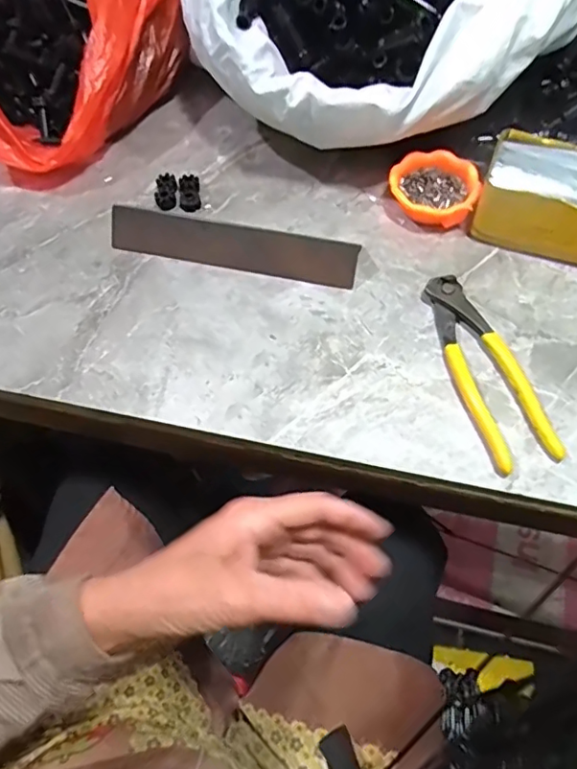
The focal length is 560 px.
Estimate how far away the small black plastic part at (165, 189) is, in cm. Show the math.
Opposite edges: (167, 172), (164, 211)
Physical span parallel to the image plane ~ 3.6 cm
Span in the image = sqrt((167 - 164)**2 + (211 - 172)**2) = 39 px
Depth = focal length * physical span / span in the image = 560 * 3.6 / 39 = 51.7 cm
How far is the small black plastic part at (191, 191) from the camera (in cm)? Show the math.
Opposite edges: (188, 174), (191, 212)
Physical span parallel to the image plane ~ 3.5 cm
Span in the image = sqrt((191 - 188)**2 + (212 - 174)**2) = 38 px
Depth = focal length * physical span / span in the image = 560 * 3.5 / 38 = 51.6 cm
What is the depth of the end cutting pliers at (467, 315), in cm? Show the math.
Opposite edges: (423, 290), (513, 471)
Physical span parallel to the image plane ~ 15.0 cm
Span in the image = sqrt((513 - 423)**2 + (471 - 290)**2) = 202 px
Depth = focal length * physical span / span in the image = 560 * 15.0 / 202 = 41.6 cm
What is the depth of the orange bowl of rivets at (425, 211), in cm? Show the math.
Opposite edges: (389, 189), (481, 189)
Physical span parallel to the image plane ~ 8.2 cm
Span in the image = 481 - 389 = 92 px
Depth = focal length * physical span / span in the image = 560 * 8.2 / 92 = 49.9 cm
